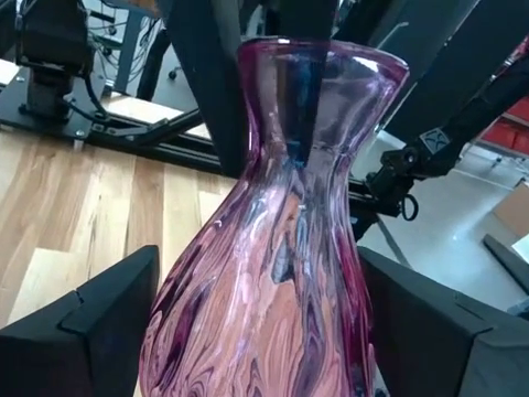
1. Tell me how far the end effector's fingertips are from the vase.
0.031 m.
